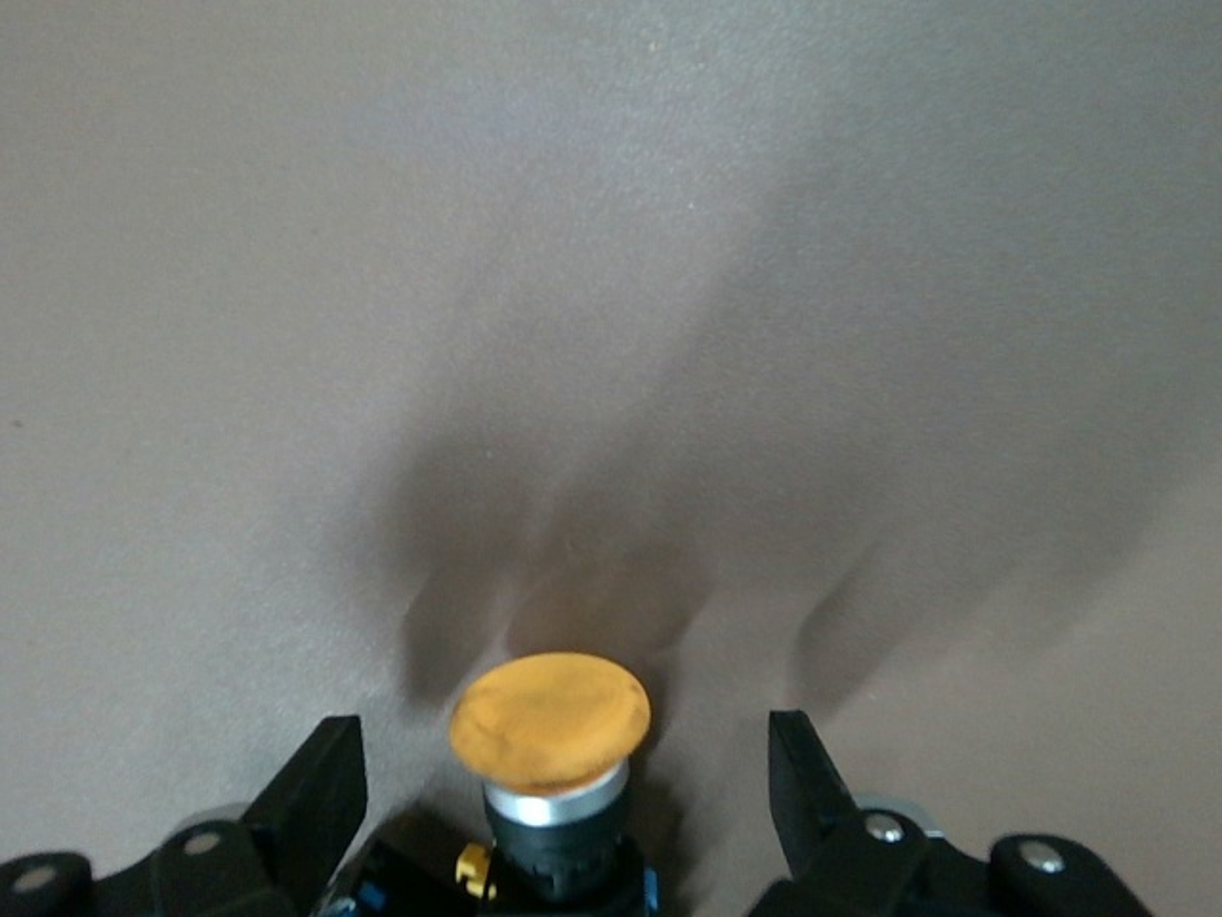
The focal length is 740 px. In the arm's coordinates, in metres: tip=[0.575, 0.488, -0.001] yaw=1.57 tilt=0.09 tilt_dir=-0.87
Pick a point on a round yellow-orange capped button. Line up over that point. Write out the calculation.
Round yellow-orange capped button: at (550, 726)
Where the gripper would land: (566, 730)
Error right in the image ~ 0.001 m
Error up in the image ~ 0.016 m
Image right, in the arm's axes = (cos(yaw), sin(yaw)) = (cos(1.57), sin(1.57)) = (0.001, 1.000)
Image up, in the arm's axes = (-sin(yaw), cos(yaw)) = (-1.000, 0.001)
Move = error right * image right + error up * image up = 0.001 * (0.001, 1.000) + 0.016 * (-1.000, 0.001) = (-0.016, 0.001) m
New position = tip + move = (0.575, 0.488) + (-0.016, 0.001) = (0.559, 0.489) m
Length of the move = sqrt((-0.016)**2 + 0.001**2) = 0.016 m
Lined up before moving (within 0.02 m)? 0.016 < 0.02, so yes
